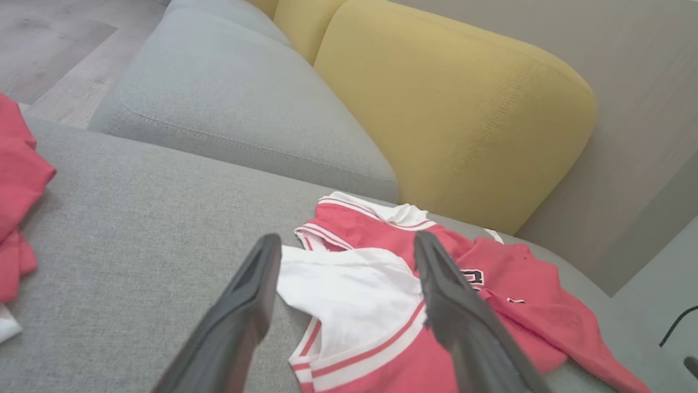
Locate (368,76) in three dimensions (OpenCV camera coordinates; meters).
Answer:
(0.060, -0.365, 1.053)

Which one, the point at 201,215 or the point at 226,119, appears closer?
the point at 201,215

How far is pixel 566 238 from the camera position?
2.507 feet

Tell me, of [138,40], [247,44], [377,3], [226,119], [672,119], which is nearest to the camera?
[226,119]

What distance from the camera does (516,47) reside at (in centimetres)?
67.1

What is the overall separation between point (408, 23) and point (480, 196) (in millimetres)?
550

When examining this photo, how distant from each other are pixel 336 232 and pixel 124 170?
0.20 m

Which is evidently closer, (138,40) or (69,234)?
(69,234)

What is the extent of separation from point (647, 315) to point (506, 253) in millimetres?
675

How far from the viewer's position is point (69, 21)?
5.414ft

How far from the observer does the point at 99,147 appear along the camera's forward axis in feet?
1.04

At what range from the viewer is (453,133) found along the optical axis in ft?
2.26

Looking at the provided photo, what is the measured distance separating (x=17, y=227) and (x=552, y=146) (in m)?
0.80

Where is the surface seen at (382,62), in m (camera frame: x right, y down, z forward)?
(0.097, -0.384, 0.997)

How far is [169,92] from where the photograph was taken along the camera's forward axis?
0.55m

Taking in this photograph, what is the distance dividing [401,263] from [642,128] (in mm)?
701

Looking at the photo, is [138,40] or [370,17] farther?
[138,40]

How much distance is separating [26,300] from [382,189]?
586 mm

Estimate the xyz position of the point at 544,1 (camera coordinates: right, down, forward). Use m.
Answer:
(0.544, -0.543, 0.954)

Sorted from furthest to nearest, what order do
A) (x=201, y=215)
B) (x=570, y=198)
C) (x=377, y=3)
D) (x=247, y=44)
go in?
(x=377, y=3) → (x=247, y=44) → (x=570, y=198) → (x=201, y=215)

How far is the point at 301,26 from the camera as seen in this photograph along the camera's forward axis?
5.744ft

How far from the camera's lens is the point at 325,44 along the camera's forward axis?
1460 mm

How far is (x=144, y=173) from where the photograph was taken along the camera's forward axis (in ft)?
1.01
